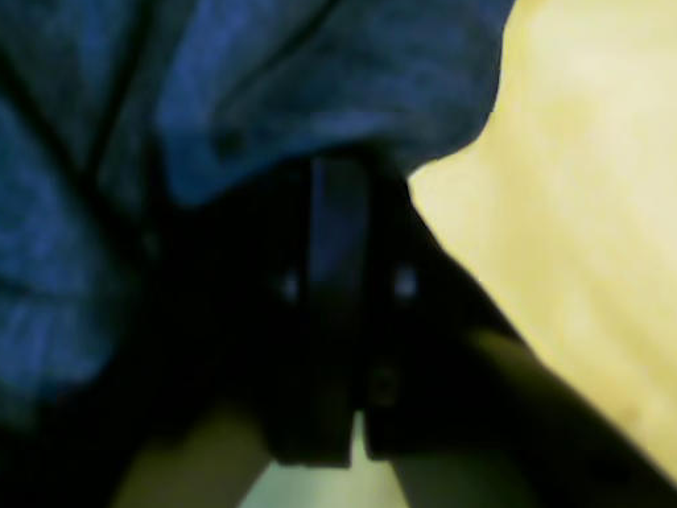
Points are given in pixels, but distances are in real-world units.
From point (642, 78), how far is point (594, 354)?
0.176ft

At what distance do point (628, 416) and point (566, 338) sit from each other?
22mm

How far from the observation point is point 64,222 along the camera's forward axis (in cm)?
10.3

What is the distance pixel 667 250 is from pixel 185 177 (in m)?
0.10

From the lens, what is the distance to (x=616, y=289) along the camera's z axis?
0.14 meters

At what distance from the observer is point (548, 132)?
13.5 centimetres

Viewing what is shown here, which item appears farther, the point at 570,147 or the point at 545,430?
the point at 570,147

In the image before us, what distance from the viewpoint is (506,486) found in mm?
70

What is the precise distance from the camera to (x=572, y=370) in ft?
0.47

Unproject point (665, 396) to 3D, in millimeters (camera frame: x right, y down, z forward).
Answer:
(65, 28, 147)

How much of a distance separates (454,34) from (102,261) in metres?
0.06

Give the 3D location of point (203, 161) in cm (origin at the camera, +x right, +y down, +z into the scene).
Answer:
(-2.1, -1.4, 10.8)

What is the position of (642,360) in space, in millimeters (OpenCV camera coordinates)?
(60, 21, 146)

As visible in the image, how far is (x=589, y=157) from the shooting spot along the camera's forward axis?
0.14 meters

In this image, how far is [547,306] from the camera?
0.461 ft

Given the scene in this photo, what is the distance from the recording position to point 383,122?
111 millimetres

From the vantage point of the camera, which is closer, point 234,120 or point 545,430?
point 545,430

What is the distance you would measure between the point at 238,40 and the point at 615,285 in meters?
0.09

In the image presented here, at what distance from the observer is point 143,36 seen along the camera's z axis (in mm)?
105

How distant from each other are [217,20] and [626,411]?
0.357 ft
